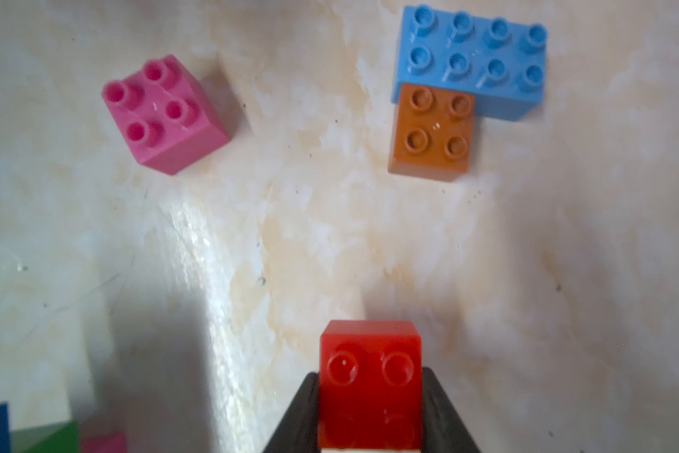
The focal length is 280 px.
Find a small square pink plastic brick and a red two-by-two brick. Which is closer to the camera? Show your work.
Small square pink plastic brick: at (160, 109), depth ≈ 10.9 cm
Red two-by-two brick: at (370, 352), depth ≈ 8.3 cm
Compare the depths: 8.3 < 10.9
Answer: red two-by-two brick
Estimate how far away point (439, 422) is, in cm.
7.0
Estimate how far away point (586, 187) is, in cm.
13.8
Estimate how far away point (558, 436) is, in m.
0.129
